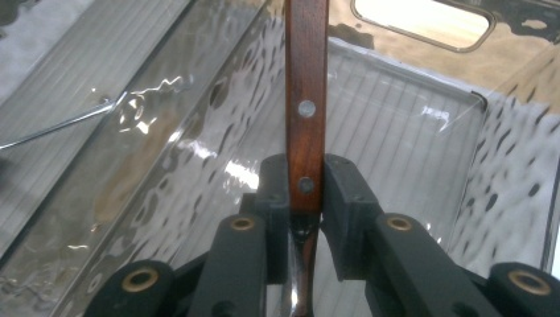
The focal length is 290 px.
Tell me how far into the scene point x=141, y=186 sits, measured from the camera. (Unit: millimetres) approximately 116 millimetres
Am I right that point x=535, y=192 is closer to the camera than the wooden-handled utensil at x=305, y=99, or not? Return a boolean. false
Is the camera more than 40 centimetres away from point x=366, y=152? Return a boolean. false
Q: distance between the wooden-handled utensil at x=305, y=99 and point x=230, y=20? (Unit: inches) approximately 5.4 inches
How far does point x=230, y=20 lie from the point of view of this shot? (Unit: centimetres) approximately 19.1 centimetres
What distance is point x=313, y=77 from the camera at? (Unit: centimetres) approximately 8.3 centimetres
